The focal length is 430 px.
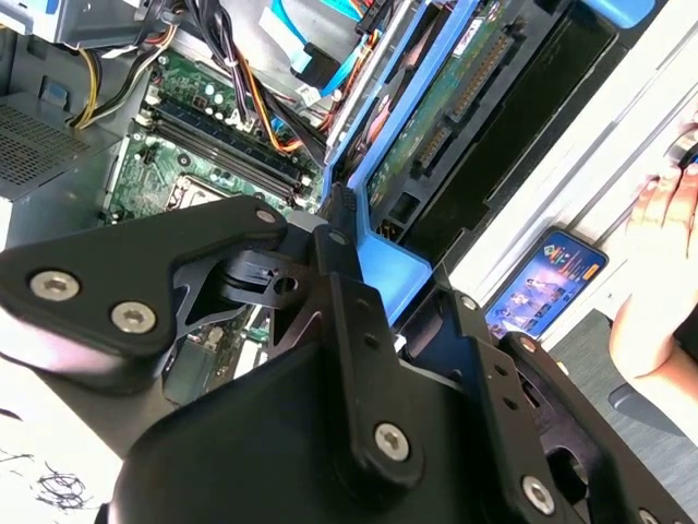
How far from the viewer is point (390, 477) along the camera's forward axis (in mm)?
57

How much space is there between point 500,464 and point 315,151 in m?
0.283

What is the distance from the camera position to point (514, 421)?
78 mm

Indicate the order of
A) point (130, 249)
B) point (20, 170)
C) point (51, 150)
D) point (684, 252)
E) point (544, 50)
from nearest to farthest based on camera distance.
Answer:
1. point (130, 249)
2. point (544, 50)
3. point (20, 170)
4. point (51, 150)
5. point (684, 252)

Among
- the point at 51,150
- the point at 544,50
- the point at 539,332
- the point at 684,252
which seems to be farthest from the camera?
the point at 539,332

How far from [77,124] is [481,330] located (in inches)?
15.49

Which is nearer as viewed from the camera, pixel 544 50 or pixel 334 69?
pixel 544 50

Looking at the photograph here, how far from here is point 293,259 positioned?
107mm

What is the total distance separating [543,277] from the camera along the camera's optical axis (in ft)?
1.521

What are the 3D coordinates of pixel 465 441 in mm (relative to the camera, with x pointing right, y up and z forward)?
(21, -33, 77)

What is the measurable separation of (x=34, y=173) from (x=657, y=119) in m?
0.518

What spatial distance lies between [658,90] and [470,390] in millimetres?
427

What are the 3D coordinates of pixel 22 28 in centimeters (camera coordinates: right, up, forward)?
(-15.9, 11.3, 20.9)

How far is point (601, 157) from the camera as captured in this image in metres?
0.412

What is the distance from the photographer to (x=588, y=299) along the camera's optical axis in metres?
0.488

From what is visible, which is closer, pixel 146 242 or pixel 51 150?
pixel 146 242

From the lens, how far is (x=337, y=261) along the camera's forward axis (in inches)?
4.08

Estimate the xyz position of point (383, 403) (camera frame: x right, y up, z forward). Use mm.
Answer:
(6, -23, 68)

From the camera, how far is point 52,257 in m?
0.068

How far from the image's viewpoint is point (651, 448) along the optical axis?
1.901 metres

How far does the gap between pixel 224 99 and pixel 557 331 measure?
0.444m

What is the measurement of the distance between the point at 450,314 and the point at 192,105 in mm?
333

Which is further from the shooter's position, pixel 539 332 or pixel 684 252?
pixel 539 332
